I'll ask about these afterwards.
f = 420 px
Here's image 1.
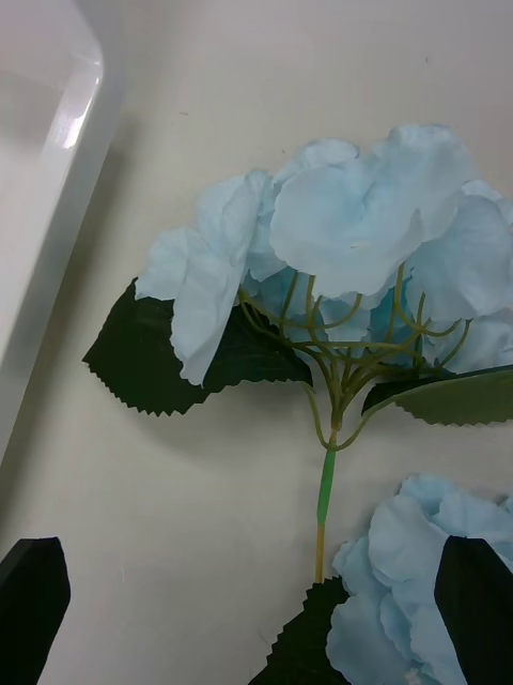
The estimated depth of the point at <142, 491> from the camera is 20 cm.
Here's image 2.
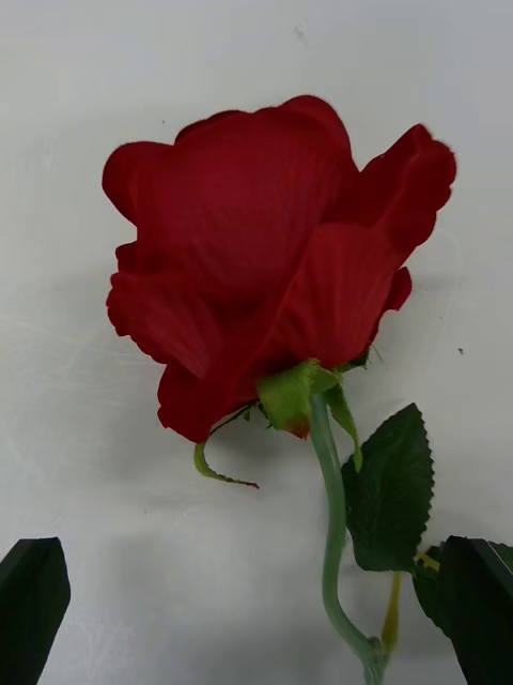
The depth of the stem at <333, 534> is 14 cm.
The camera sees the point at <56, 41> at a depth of 14 cm.
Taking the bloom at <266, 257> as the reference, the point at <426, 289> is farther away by 7 cm.
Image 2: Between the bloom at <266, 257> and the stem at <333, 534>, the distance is 10 cm.
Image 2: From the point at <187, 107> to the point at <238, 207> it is 9 cm.
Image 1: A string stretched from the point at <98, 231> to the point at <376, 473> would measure 18 cm.
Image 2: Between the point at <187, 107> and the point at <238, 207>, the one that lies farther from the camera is the point at <187, 107>.
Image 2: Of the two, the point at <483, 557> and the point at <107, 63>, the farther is the point at <107, 63>.
